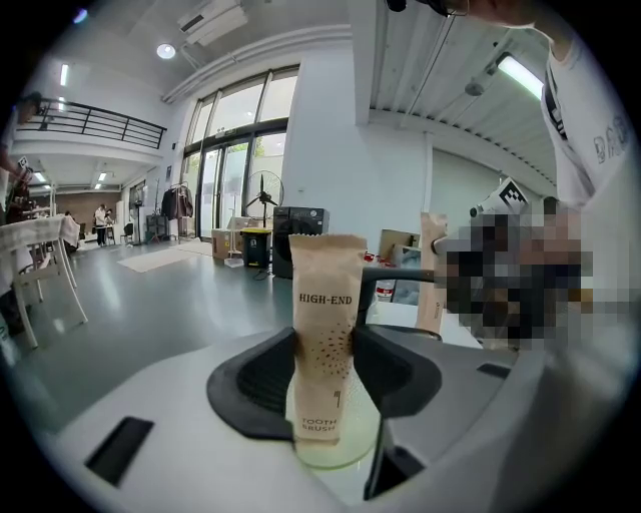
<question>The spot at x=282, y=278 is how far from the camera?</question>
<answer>5.8ft</answer>
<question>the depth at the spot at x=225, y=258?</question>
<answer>7.0ft</answer>
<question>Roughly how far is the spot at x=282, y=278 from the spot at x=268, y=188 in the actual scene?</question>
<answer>5.7ft</answer>
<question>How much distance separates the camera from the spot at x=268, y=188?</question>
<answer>8.3ft</answer>
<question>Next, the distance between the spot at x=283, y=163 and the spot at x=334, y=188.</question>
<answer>3.1ft</answer>
